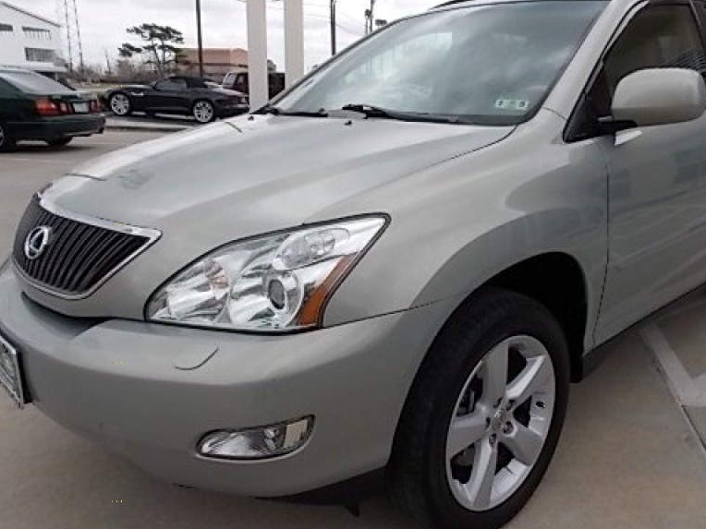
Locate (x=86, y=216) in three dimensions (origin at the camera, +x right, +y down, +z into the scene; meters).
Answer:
(-0.74, -0.13, 1.98)

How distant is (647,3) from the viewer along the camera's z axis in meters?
2.69

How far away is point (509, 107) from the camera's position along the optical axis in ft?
7.61

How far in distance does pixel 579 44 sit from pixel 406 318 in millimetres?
1372

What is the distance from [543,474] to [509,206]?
0.96 metres

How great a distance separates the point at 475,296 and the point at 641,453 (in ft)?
3.68

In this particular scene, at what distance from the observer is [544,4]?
2.75 meters

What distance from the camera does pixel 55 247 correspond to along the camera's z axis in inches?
79.1

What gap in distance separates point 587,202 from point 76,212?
1.55m

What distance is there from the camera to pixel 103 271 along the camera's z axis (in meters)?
1.83

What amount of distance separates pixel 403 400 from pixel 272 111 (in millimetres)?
1776

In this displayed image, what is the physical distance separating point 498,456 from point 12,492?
1.63 m

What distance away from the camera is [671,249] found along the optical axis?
8.71 feet

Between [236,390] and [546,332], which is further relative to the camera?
[546,332]

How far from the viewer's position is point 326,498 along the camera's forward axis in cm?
173

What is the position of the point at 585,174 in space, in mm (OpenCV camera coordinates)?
(749, -289, 2172)

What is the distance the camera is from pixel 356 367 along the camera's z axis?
1612 mm

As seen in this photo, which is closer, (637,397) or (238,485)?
(238,485)

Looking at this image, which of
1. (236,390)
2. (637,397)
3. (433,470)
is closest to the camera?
(236,390)

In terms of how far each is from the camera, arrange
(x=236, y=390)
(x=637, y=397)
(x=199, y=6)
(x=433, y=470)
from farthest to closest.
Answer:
(x=199, y=6) → (x=637, y=397) → (x=433, y=470) → (x=236, y=390)

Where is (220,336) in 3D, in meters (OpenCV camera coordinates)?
(-0.31, 0.17, 1.63)

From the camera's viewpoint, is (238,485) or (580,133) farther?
(580,133)

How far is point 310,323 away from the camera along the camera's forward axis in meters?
1.60
